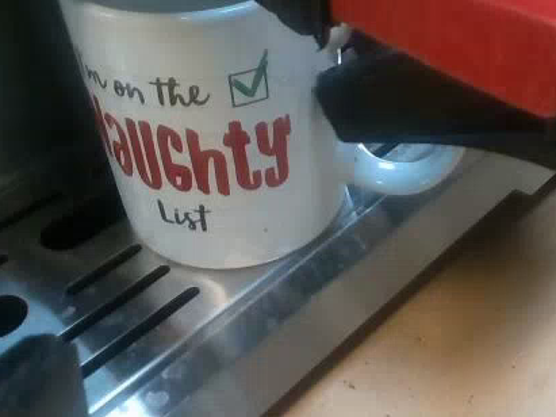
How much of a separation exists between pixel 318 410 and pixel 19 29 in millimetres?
170

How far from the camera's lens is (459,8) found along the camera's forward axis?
0.120 meters

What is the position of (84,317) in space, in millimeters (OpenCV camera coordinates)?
(-61, 34, 264)

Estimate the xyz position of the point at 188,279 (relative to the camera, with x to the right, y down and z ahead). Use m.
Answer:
(-0.029, 0.023, 0.271)

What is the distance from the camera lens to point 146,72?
0.220 metres

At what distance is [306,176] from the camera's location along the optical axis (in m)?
0.257

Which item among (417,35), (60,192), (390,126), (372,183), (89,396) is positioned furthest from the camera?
(60,192)

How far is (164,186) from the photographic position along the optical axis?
0.249 meters

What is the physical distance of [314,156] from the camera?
254 millimetres

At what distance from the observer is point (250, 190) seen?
9.84 inches

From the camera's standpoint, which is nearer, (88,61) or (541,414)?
(88,61)

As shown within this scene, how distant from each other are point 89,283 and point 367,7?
6.67 inches

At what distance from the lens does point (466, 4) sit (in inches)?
4.70

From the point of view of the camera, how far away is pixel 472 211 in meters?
0.323

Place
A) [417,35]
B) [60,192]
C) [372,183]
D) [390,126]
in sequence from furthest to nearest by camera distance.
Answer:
[60,192] → [372,183] → [390,126] → [417,35]

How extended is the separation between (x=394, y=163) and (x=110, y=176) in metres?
0.111

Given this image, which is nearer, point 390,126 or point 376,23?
point 376,23

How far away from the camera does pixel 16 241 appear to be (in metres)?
0.291

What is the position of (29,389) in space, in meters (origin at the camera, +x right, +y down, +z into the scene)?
(-0.030, 0.022, 0.103)

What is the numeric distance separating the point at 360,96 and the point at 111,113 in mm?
72

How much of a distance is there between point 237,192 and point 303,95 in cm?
3.7

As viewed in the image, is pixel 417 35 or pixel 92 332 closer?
pixel 417 35

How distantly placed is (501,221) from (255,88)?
0.175 m
